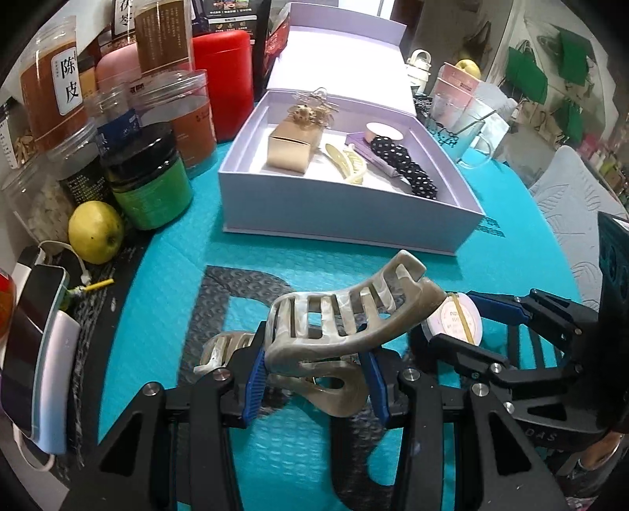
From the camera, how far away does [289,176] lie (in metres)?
0.149

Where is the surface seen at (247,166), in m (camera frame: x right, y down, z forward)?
(-0.066, -0.101, 0.222)

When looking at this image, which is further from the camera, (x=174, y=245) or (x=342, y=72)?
(x=342, y=72)

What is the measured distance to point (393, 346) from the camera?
0.157 m

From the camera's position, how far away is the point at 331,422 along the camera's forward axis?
122mm

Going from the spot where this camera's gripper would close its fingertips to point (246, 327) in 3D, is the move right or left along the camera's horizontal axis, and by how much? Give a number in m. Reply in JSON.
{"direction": "left", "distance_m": 0.043}

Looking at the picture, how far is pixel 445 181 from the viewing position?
0.756ft

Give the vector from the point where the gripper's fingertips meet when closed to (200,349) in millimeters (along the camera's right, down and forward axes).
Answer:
(-71, 18, 5)

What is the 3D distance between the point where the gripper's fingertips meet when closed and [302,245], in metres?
0.082

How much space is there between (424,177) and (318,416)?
0.247 m

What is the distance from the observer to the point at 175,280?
0.160 metres

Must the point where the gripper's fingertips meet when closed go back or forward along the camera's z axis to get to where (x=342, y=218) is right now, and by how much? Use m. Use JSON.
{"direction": "forward", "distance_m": 0.049}

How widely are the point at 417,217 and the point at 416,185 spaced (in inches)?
3.36

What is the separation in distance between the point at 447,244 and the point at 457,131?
19.0 centimetres

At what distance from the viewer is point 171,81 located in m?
0.146

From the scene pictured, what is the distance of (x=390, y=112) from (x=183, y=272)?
1.105 ft

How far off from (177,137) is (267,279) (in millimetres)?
165

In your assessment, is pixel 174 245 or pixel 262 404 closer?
pixel 262 404

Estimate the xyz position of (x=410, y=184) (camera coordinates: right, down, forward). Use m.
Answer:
(0.119, -0.099, 0.267)

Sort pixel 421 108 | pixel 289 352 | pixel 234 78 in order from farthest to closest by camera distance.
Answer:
1. pixel 421 108
2. pixel 234 78
3. pixel 289 352

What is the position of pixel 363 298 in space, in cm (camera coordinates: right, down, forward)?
(2.2, 1.5, 10.6)

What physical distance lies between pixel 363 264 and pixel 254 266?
8.6 cm

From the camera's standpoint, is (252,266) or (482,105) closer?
(252,266)

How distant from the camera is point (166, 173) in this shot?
0.509 ft

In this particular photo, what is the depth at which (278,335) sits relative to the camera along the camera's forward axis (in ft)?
0.306

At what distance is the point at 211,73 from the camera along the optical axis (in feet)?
0.620

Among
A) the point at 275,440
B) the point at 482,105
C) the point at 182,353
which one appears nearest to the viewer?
the point at 275,440
